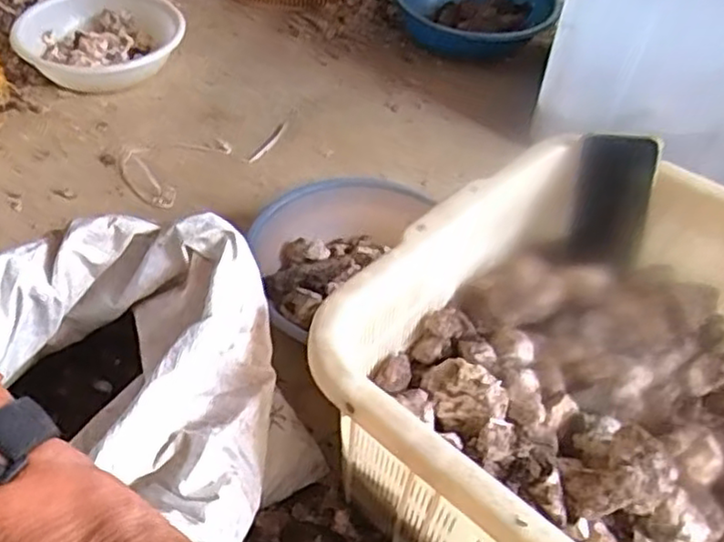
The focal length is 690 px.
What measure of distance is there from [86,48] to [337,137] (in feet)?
1.753

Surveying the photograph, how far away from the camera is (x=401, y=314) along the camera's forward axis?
2.157 feet

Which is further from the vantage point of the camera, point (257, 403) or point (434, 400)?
point (434, 400)

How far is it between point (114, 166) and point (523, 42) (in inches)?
30.00

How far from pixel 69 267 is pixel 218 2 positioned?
1135 millimetres

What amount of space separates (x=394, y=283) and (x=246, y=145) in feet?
2.041

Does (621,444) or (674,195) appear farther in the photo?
(674,195)

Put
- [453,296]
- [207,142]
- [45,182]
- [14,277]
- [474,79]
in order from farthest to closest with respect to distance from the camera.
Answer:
[474,79], [207,142], [45,182], [453,296], [14,277]

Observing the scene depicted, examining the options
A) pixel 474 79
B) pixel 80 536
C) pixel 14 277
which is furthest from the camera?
pixel 474 79

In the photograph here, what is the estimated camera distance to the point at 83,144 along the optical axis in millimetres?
1140

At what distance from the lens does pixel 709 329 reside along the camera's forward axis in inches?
29.44

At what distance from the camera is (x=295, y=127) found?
1.239 metres

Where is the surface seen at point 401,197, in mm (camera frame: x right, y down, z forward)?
(51, -102, 996)

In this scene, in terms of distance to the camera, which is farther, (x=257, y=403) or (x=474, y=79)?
(x=474, y=79)

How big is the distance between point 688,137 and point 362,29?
2.190 ft

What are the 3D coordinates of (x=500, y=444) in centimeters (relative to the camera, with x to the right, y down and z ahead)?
(12.0, 15.4, 62.3)

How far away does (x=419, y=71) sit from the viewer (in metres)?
1.384

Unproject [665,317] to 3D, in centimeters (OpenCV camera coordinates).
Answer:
(31.1, 5.1, 76.7)

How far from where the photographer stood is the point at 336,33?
1.483 metres

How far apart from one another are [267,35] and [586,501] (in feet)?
3.788

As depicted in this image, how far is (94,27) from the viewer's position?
1.354m

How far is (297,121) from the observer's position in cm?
124.6

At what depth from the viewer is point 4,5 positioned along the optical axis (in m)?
1.463
